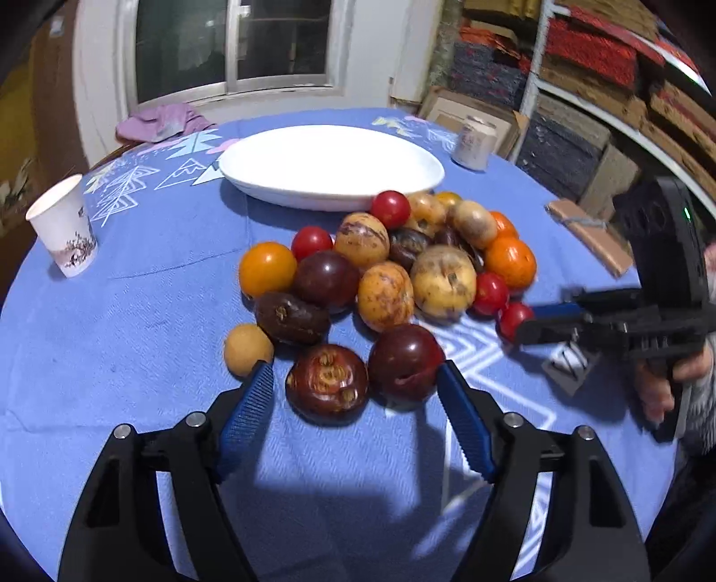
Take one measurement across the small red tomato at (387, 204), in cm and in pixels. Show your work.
Actual size ~ 2.8 cm
Edges: (377, 195), (406, 221)
Size in pixels = sqrt((406 - 377)**2 + (221 - 195)**2) = 39 px
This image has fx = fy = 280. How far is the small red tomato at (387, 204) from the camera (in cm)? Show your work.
Depth = focal length * actual size / size in pixels = 280 * 2.8 / 39 = 20.1 cm
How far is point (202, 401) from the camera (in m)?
0.123
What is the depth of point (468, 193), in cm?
32.9
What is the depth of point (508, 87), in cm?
93.2
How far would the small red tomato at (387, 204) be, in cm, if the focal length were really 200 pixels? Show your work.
Depth = focal length * actual size / size in pixels = 200 * 2.8 / 39 = 14.4 cm
